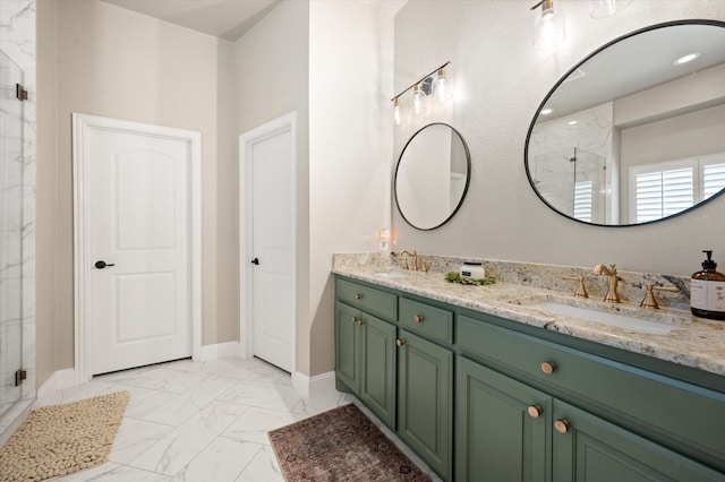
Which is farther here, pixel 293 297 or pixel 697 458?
pixel 293 297

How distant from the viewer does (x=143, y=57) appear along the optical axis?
2.84 meters

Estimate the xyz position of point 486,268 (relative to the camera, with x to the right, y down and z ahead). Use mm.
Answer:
(753, 168, 1957)

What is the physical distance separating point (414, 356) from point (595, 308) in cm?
83

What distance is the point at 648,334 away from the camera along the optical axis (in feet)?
2.89

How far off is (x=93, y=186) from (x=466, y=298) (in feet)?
10.1

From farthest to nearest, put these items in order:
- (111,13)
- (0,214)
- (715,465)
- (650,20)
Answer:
1. (111,13)
2. (0,214)
3. (650,20)
4. (715,465)

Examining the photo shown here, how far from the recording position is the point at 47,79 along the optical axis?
2.37 metres

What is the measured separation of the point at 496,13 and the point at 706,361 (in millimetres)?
2013

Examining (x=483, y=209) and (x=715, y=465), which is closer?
(x=715, y=465)

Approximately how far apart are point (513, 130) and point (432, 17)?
1178 mm

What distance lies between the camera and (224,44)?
3.21 meters

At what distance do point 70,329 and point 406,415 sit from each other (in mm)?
2702

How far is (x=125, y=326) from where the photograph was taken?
282 cm

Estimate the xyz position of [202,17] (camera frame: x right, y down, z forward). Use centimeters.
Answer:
(-142, -198, 285)

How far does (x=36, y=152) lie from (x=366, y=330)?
2.56m

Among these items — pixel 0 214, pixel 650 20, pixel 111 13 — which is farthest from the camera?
pixel 111 13

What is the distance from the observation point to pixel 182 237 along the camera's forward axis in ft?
9.99

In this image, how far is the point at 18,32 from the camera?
204 cm

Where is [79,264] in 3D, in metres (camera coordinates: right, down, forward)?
(-2.26, 0.19, 2.58)

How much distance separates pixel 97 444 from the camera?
184 cm

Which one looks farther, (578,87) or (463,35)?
(463,35)

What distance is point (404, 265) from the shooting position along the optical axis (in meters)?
2.56
